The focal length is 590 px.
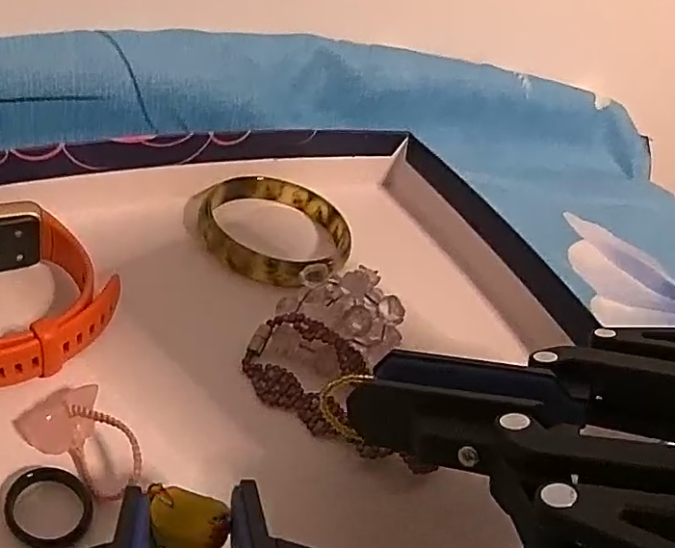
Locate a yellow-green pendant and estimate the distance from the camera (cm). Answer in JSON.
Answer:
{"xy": [188, 527], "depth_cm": 11.1}

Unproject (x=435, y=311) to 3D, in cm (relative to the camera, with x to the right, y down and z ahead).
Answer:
(4.0, 1.4, 24.0)

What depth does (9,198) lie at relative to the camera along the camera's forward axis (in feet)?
0.631

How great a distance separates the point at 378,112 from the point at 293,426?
0.802ft

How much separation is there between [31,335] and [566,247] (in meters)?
0.288

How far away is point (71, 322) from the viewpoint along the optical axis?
153 millimetres

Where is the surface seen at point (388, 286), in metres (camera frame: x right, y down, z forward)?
(0.021, 0.005, 0.241)

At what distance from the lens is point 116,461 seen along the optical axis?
142 mm

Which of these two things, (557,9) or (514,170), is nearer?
(514,170)

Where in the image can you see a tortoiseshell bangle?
[271,229]

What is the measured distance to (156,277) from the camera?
0.200 m

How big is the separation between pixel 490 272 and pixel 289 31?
178 millimetres

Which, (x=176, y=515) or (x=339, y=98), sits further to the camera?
(x=339, y=98)

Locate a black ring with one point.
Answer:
(49,507)

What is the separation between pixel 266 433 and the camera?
16.7cm

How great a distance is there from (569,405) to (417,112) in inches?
10.88

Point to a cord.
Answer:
(75, 419)

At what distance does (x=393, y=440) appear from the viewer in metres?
0.149

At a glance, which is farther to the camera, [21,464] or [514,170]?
[514,170]

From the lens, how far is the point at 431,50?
393 millimetres

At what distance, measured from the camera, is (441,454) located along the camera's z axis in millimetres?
136
